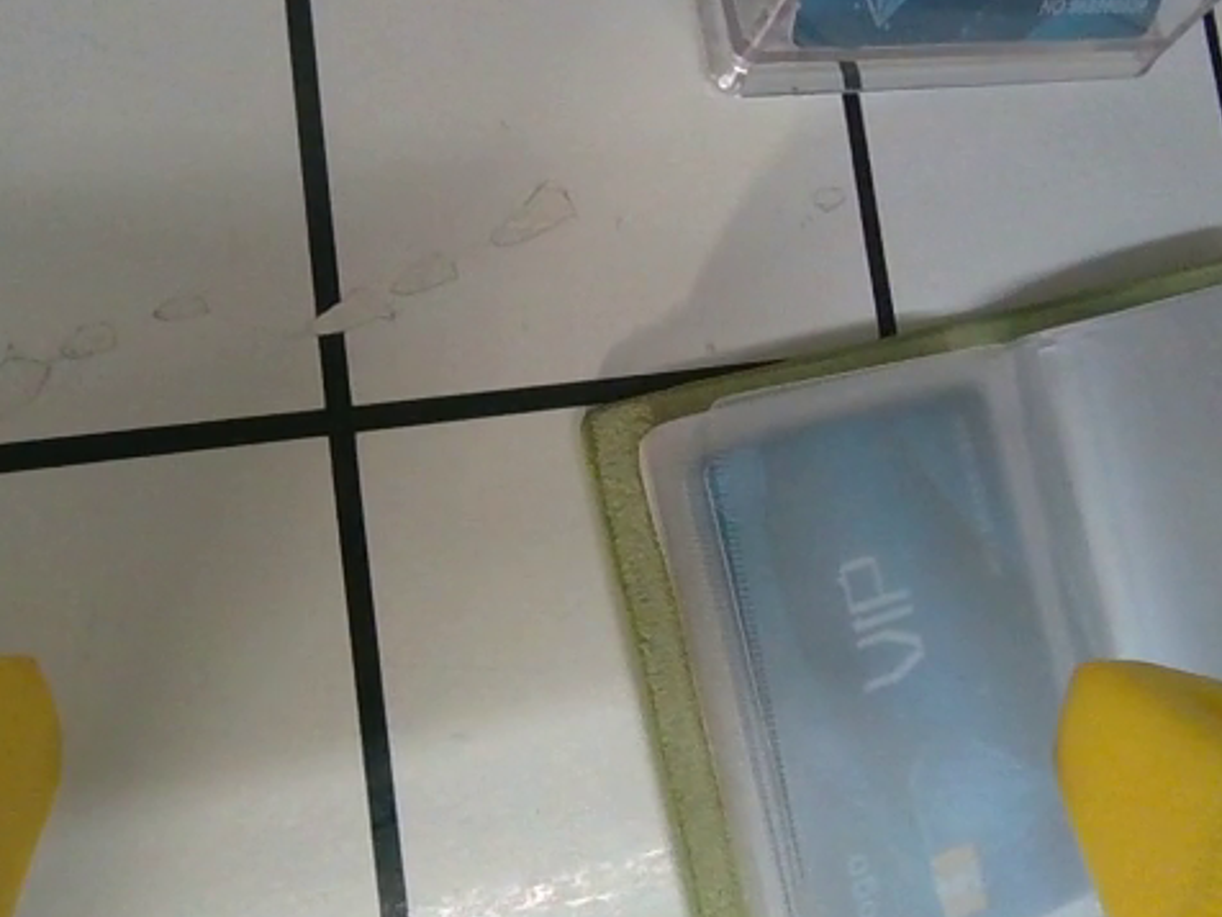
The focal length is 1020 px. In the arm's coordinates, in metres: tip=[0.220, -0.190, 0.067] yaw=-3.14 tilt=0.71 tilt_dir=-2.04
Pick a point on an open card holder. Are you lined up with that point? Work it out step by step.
Open card holder: pixel (904, 592)
Spot straight below the gripper: (404, 631)
Gap right in the picture ≈ 0.079 m
Gap up in the picture ≈ 0.005 m
Picture right, in the arm's axes = (cos(yaw), sin(yaw)) = (cos(-3.14), sin(-3.14)) = (-1.000, -0.002)
Picture up, in the arm's axes = (-sin(yaw), cos(yaw)) = (0.002, -1.000)
Move = gap right × picture right + gap up × picture up = 0.079 × (-1.000, -0.002) + 0.005 × (0.002, -1.000) = (-0.079, -0.005) m
Goal = tip + move = (0.220, -0.190) + (-0.079, -0.005) = (0.141, -0.195) m
Length of the move = √((-0.079)² + (-0.005)²) = 0.079 m
Lined up (within 0.02 m)? 0.079 ≥ 0.02, so no
